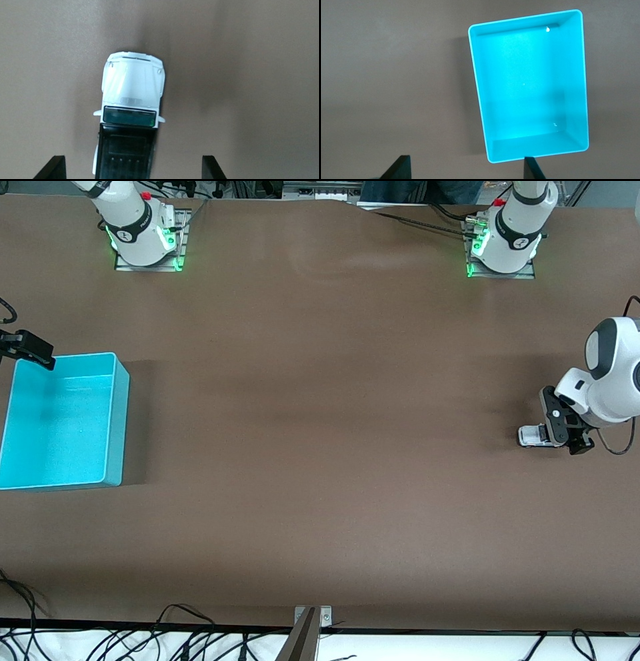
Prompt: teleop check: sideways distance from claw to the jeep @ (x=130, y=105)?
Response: left by 0.4 cm

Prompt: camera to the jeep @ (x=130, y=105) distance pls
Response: 18.2 cm

